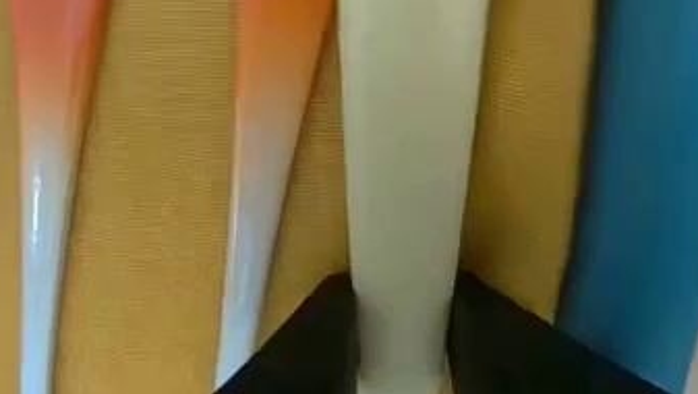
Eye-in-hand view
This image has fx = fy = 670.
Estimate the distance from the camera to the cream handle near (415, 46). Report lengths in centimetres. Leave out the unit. 8
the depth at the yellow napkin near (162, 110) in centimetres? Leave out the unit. 10
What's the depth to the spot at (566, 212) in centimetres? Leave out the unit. 9
